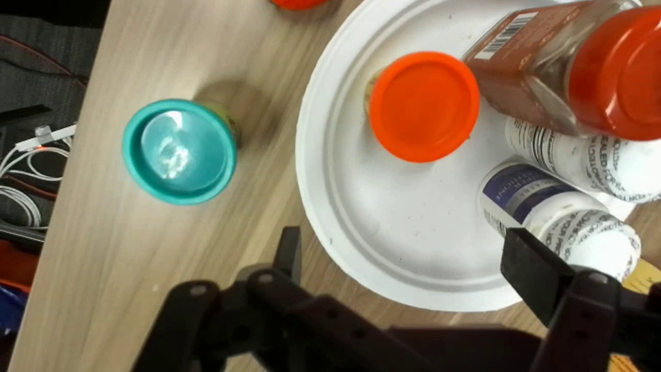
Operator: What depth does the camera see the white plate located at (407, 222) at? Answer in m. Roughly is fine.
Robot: Approx. 0.25 metres.
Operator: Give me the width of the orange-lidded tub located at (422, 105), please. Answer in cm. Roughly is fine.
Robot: Approx. 5 centimetres.
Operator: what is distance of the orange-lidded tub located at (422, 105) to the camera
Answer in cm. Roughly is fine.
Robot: Approx. 17 centimetres.
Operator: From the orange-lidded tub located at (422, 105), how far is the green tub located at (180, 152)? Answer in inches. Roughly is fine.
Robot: Approx. 5 inches.
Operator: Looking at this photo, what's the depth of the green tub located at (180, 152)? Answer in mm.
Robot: Approx. 181 millimetres.
